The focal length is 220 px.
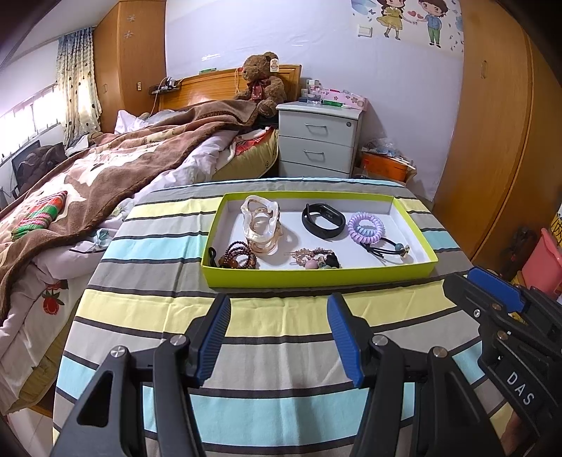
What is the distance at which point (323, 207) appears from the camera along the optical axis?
0.31m

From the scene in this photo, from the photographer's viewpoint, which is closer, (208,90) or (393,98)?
(393,98)

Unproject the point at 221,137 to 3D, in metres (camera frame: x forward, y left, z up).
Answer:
(0.811, 0.237, 0.440)

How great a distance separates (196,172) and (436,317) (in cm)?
69.0

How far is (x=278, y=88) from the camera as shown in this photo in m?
0.96

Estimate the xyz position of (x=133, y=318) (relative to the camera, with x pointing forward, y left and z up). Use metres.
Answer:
(0.187, 0.158, -0.083)

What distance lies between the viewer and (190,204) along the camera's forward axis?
13.88 inches

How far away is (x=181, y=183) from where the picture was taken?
1.874ft

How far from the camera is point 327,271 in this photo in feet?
0.68

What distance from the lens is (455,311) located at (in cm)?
19.0

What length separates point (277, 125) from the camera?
103.8 cm

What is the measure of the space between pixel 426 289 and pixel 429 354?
202 mm

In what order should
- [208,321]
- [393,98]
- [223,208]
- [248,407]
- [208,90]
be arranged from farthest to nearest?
1. [208,90]
2. [393,98]
3. [223,208]
4. [248,407]
5. [208,321]

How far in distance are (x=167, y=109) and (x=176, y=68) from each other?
444 millimetres

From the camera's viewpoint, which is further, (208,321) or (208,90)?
(208,90)

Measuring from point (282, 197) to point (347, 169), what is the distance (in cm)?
79.4

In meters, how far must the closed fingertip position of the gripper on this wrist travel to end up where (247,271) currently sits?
0.08

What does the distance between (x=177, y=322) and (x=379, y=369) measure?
19.3cm

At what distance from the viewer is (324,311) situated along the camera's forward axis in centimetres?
20.6

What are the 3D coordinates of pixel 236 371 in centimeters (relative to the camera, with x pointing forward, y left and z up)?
(16.0, 3.6, -11.1)

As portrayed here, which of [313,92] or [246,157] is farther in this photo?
[313,92]

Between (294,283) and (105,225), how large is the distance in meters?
0.49

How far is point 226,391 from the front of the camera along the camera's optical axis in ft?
0.48

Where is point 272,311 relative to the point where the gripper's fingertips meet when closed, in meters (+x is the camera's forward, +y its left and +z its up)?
(0.076, 0.006, -0.034)

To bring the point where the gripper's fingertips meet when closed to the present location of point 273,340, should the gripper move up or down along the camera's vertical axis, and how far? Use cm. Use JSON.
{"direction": "down", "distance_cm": 5.5}

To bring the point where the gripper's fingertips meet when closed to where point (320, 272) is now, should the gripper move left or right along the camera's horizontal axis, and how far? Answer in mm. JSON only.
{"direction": "right", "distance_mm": 42}

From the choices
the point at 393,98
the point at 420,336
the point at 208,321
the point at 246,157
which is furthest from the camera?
the point at 393,98
